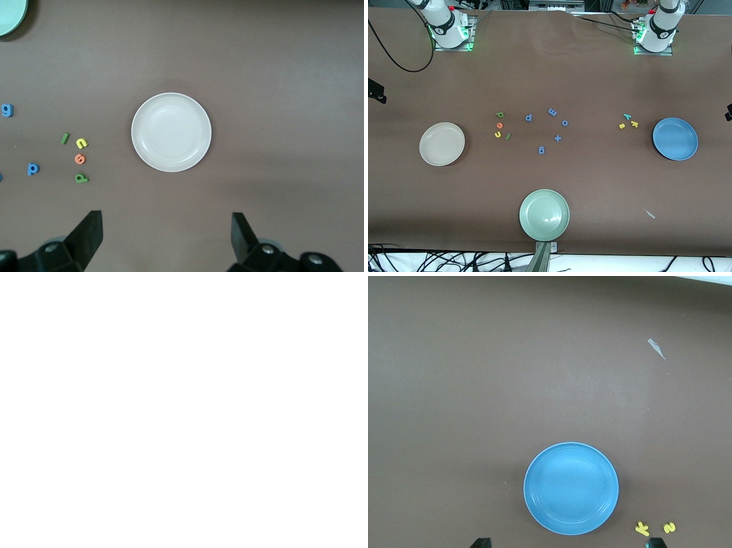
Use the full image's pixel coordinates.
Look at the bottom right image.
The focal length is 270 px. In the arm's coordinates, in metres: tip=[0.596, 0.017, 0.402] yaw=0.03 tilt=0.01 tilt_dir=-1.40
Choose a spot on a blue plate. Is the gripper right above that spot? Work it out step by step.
Blue plate: at (572, 488)
Going straight down, the gripper lands at: (583, 453)
Offset right in the image ≈ -0.025 m
Offset up in the image ≈ -0.073 m
Image right, in the arm's axes = (cos(yaw), sin(yaw)) = (cos(0.03), sin(0.03)) = (1.000, 0.030)
Image up, in the arm's axes = (-sin(yaw), cos(yaw)) = (-0.030, 1.000)
Move = offset right * image right + offset up * image up = -0.025 * (1.000, 0.030) + (-0.073) * (-0.030, 1.000) = (-0.023, -0.074) m
New position = tip + move = (0.596, 0.017) + (-0.023, -0.074) = (0.573, -0.057) m
Distance to move = sqrt((-0.023)^2 + (-0.074)^2) = 0.077 m
Lined up (within 0.02 m)? 0.077 >= 0.02, so no
